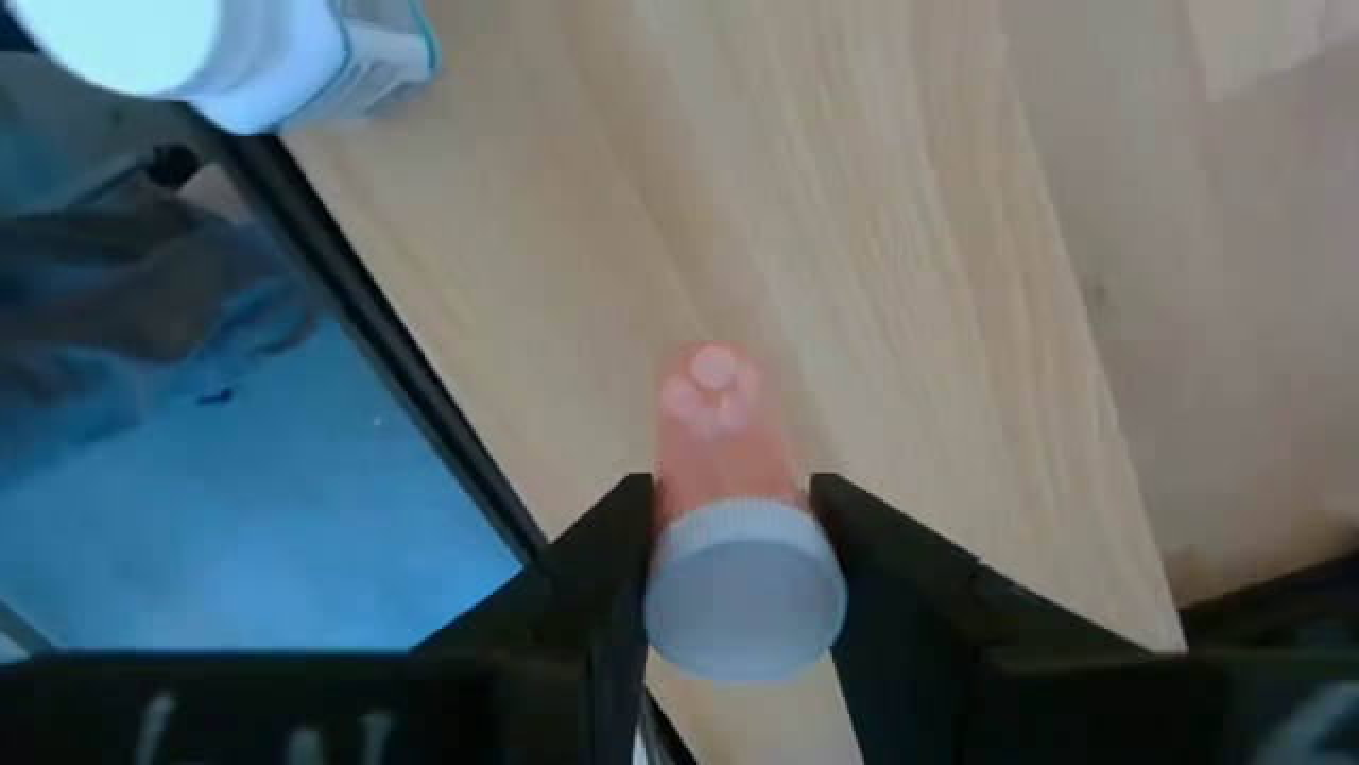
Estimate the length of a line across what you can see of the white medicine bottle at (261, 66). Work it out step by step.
True span ≈ 8.4 cm
Endpoints: (64, 66), (436, 66)
Span in the image = 436 - 64 = 372 px
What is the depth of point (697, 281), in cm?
21.0
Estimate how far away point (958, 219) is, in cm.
19.7
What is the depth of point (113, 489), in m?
1.325
